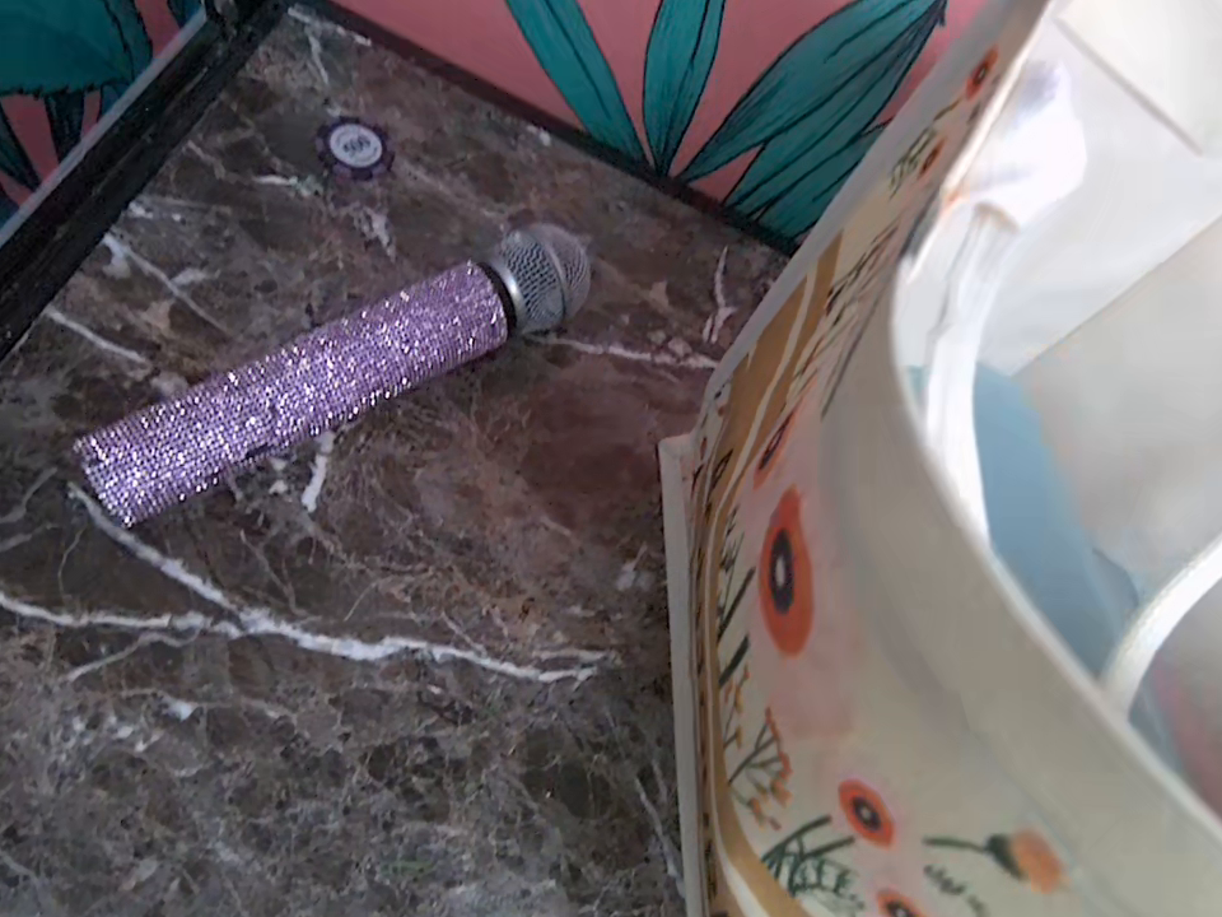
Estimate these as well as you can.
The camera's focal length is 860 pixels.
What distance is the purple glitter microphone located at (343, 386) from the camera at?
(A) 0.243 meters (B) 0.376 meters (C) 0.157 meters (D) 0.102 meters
B
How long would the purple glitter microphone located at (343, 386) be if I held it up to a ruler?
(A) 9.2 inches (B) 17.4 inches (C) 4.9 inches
A
